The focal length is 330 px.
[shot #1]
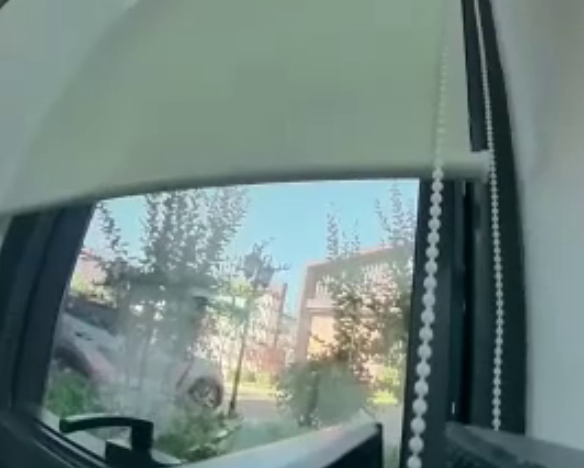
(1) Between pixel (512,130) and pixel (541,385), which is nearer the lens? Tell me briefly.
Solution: Closer: pixel (541,385)
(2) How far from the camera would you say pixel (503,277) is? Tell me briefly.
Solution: Around 189 mm.
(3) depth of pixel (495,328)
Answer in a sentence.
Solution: I'd estimate 181 mm.
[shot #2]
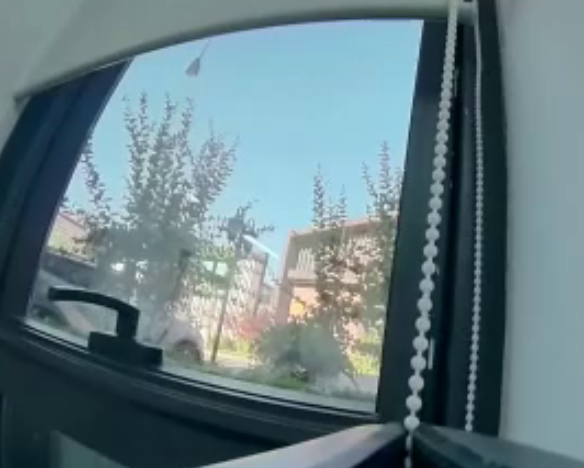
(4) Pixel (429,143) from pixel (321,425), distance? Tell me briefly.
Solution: Somewhere around 258 mm.
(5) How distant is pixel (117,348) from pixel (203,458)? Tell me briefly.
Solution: Straight line: 168 mm.
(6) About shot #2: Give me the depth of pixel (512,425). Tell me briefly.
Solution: Roughly 140 mm.
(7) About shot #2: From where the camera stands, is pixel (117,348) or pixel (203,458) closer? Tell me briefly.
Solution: Closer: pixel (203,458)
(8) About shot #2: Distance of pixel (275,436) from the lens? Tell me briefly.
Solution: 239 mm, roughly.
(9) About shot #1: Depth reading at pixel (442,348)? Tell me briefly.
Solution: About 220 mm from the camera.
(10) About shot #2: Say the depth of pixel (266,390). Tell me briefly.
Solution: Maybe 308 mm.
